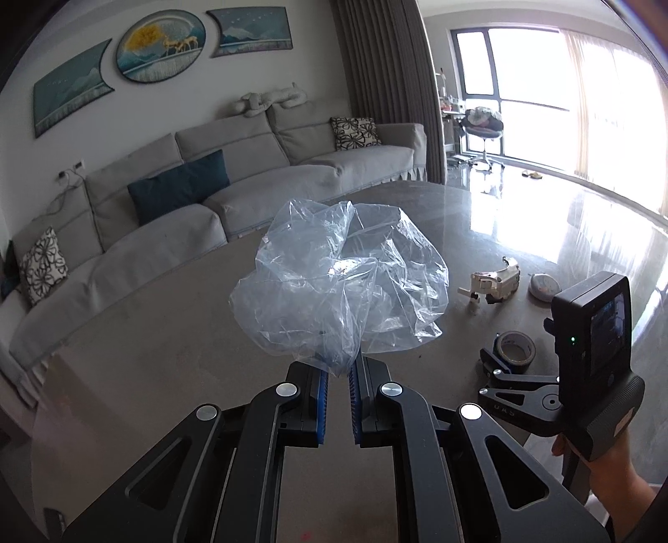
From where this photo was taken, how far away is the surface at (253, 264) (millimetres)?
It's about 491 millimetres away.
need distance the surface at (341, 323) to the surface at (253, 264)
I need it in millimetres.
About 431 millimetres apart.
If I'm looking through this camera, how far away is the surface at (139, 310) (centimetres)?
Around 43 centimetres.
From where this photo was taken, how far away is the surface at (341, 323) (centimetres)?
Roughly 10 centimetres from the viewpoint.
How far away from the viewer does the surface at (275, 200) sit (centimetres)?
125 centimetres from the camera.
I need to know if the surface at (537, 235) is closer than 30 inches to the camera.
yes
